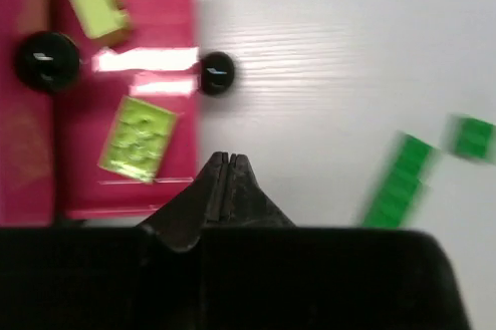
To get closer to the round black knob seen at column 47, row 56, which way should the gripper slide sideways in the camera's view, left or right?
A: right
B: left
B
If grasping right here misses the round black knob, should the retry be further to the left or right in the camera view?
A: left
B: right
A
